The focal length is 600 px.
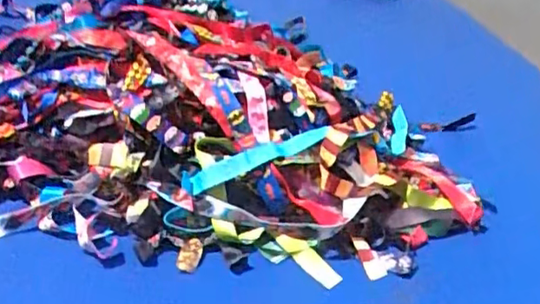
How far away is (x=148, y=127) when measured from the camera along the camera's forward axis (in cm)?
58.5

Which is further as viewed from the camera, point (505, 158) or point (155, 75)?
point (505, 158)

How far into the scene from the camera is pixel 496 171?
754mm

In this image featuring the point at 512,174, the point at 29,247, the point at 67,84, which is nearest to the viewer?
the point at 29,247

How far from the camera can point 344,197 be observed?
0.619m

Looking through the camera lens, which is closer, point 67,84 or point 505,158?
point 67,84

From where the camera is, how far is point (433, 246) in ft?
2.047

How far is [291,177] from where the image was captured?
23.82 inches

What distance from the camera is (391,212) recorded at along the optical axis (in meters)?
0.632

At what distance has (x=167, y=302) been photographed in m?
0.530

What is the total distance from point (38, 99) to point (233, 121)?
0.211 m

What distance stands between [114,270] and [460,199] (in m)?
0.377

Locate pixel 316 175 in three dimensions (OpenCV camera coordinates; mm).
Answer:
(48, 25, 617)

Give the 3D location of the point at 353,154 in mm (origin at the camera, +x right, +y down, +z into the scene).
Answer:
(94, 2, 670)

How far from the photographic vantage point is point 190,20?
80.2 cm

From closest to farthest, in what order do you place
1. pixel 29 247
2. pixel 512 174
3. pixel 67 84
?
pixel 29 247 → pixel 67 84 → pixel 512 174

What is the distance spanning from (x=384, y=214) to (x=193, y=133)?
8.52 inches

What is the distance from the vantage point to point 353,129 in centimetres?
67.2

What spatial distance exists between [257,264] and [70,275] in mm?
175

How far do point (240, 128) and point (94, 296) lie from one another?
210 mm

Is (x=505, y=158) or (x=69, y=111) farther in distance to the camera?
(x=505, y=158)

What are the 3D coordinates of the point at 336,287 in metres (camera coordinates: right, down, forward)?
(0.063, 0.127, 0.562)

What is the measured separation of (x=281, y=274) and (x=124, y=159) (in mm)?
198
